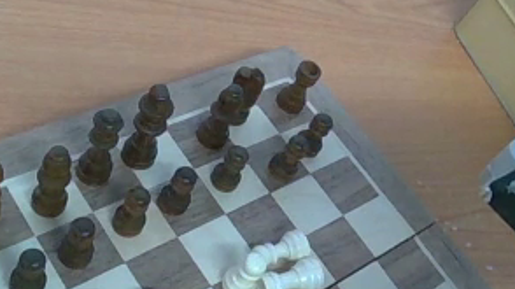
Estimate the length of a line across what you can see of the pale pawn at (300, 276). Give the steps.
Real size ≈ 3.4 cm
Edges: (258, 285), (325, 271)
Size in the image = √((325 − 258)² + (285 − 271)²) = 68 px
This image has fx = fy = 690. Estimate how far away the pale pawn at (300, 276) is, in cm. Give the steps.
Depth = focal length × real size ÷ size in the image = 690 × 3.4 ÷ 68 = 34.5 cm
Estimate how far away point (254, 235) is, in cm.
35.1
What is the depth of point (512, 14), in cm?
48.6
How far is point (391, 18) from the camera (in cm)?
52.3
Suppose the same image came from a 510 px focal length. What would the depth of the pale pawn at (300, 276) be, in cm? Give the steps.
Depth = focal length × real size ÷ size in the image = 510 × 3.4 ÷ 68 = 25.5 cm
